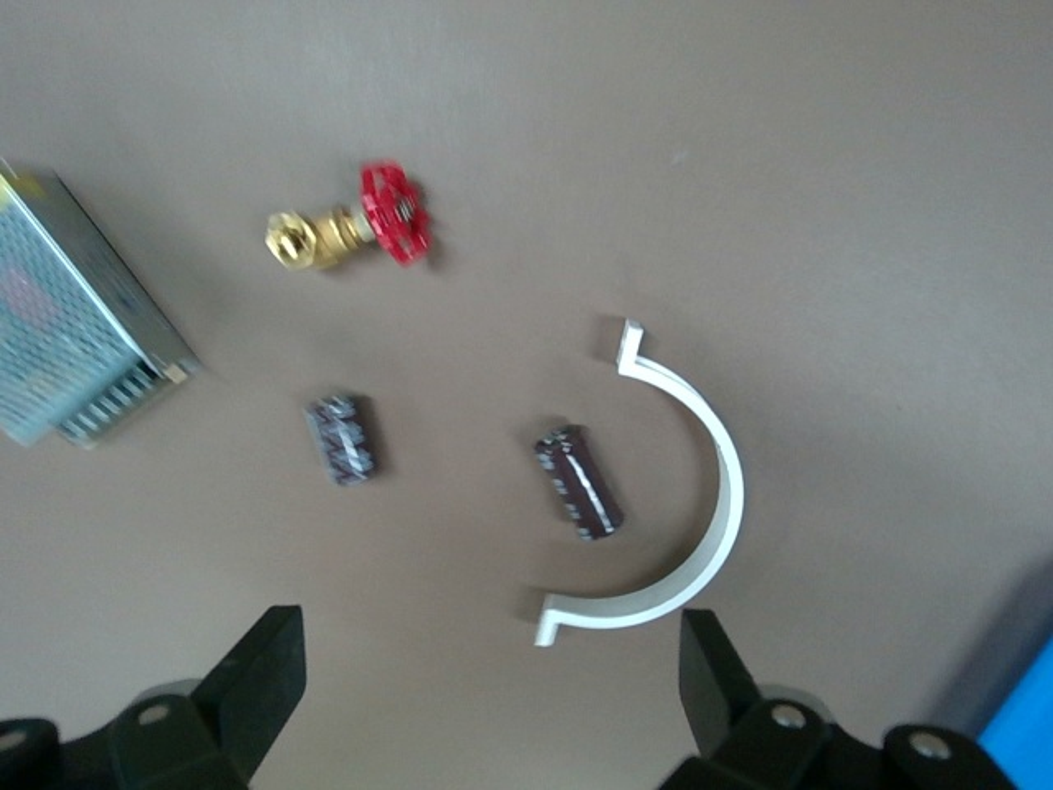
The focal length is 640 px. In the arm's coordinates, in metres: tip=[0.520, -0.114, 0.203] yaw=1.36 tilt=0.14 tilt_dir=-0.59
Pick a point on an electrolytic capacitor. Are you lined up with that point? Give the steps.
Electrolytic capacitor: at (565, 456)
Spot straight below the gripper: (533, 427)
Gap right in the image ≈ 0.019 m
Gap up in the image ≈ -0.010 m
Image right, in the arm's axes = (cos(yaw), sin(yaw)) = (cos(1.36), sin(1.36)) = (0.209, 0.978)
Image up, in the arm's axes = (-sin(yaw), cos(yaw)) = (-0.978, 0.209)
Move = gap right · image right + gap up · image up = 0.019 · (0.209, 0.978) + (-0.010) · (-0.978, 0.209) = (0.014, 0.016) m
New position = tip + move = (0.520, -0.114) + (0.014, 0.016) = (0.534, -0.098) m
Length of the move = √(0.014² + 0.016²) = 0.021 m
Lined up (within 0.02 m)? 0.021 ≥ 0.02, so no
